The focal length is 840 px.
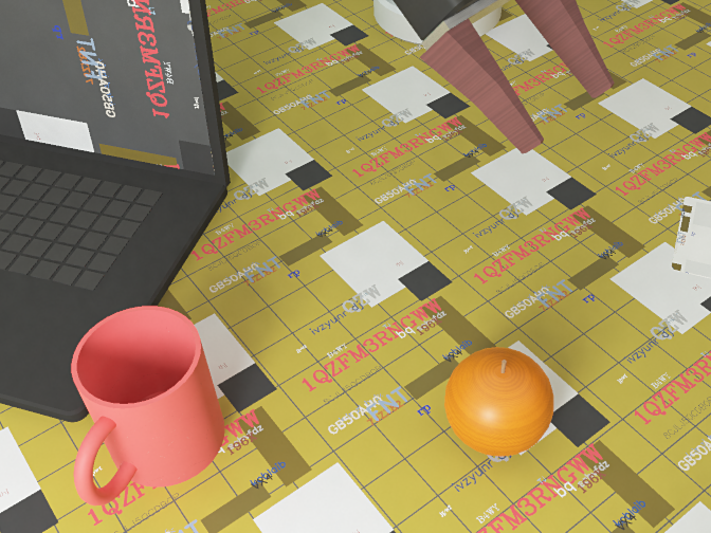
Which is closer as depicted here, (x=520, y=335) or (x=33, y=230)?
(x=520, y=335)

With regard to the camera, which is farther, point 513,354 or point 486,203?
point 486,203

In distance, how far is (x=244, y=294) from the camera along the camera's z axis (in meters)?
0.633

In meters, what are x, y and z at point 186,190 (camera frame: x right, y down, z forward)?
(-0.139, -0.062, 0.699)

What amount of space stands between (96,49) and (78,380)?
29.2 centimetres

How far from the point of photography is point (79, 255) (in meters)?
0.651

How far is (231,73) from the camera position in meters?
0.834

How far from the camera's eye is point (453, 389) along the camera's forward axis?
1.671ft

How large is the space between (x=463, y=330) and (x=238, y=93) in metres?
0.352

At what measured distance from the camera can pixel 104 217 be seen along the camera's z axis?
0.680m

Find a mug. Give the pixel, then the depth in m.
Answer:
[155, 426], 0.480 m

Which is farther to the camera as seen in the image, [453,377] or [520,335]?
[520,335]

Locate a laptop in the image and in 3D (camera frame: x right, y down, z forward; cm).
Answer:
[48, 181], at (-25.7, -7.1, 71.3)

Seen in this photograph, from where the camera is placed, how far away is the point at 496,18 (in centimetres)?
86.2

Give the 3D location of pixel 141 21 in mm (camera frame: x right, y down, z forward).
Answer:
(-157, -179, 623)

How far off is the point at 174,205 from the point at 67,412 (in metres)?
0.200

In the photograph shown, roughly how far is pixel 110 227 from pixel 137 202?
0.033 meters

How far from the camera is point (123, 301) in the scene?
0.618 m

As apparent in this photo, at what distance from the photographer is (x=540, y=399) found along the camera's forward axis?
0.496 meters
